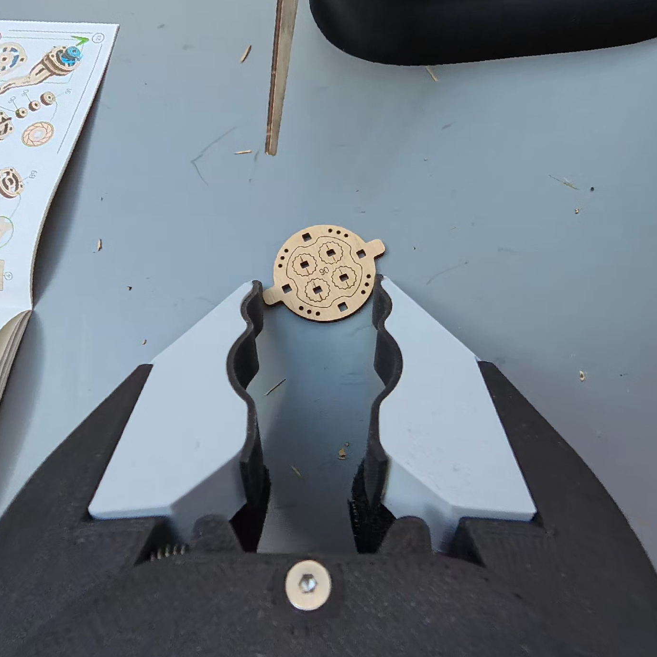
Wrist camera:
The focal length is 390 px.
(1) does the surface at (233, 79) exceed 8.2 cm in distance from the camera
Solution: Yes
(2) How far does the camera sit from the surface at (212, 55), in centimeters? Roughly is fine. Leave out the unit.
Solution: 18
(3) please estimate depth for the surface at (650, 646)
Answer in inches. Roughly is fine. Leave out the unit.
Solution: 2
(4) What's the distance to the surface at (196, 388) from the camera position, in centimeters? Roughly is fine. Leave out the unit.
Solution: 9
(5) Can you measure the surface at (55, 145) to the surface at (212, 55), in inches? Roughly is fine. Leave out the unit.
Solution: 3
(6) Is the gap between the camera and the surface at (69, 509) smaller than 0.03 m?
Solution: No
